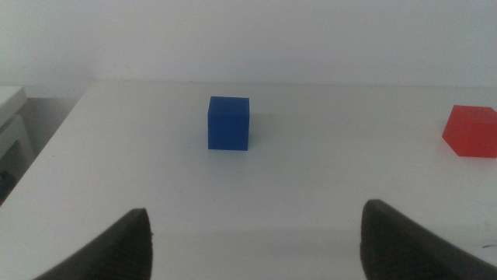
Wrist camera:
To approach the red cube at (470, 132) from the side away from the blue cube at (228, 115), do I come in from the right or left, in the camera view?
(A) left
(B) right
Answer: (B)
If the camera wanted to lean toward the red cube at (470, 132), which way would it lean, right or left?
(A) right
(B) left
Answer: (A)
